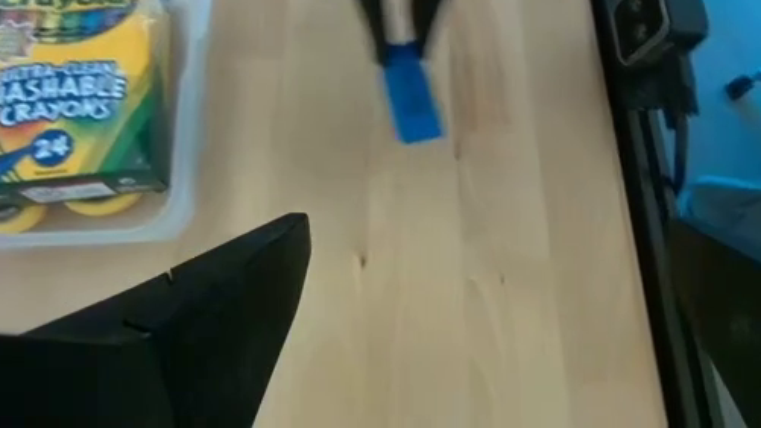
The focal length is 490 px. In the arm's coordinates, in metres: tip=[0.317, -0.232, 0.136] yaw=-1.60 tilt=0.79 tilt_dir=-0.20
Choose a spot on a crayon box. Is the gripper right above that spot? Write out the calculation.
Crayon box: at (66, 87)
Spot straight below the gripper: (413, 319)
Gap right in the picture: about -0.157 m
Gap up in the picture: about 0.085 m
Picture right, in the arm's axes = (cos(yaw), sin(yaw)) = (cos(-1.60), sin(-1.60)) = (-0.029, -1.000)
Picture up, in the arm's axes = (-sin(yaw), cos(yaw)) = (1.000, -0.029)
Move = gap right * picture right + gap up * picture up = -0.157 * (-0.029, -1.000) + 0.085 * (1.000, -0.029) = (0.090, 0.155) m
New position = tip + move = (0.317, -0.232) + (0.090, 0.155) = (0.407, -0.077) m
Distance to move = sqrt(0.090^2 + 0.155^2) = 0.179 m
Lined up (within 0.02 m)? 0.179 >= 0.02, so no
